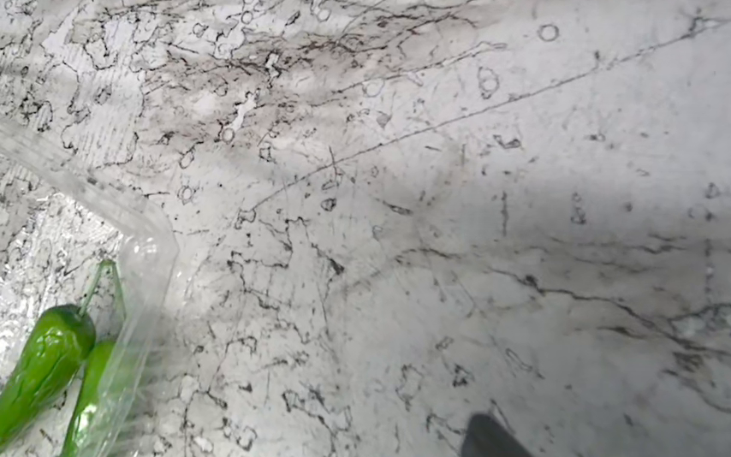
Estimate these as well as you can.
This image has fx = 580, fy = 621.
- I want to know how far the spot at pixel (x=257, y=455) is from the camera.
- roughly 191mm
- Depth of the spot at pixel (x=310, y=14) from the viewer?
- roughly 216mm
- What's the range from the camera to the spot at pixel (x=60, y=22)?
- roughly 253mm
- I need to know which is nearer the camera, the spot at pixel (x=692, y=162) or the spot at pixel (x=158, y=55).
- the spot at pixel (x=692, y=162)
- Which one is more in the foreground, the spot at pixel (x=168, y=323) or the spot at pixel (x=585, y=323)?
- the spot at pixel (x=585, y=323)
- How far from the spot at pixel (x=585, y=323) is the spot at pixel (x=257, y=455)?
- roughly 102mm
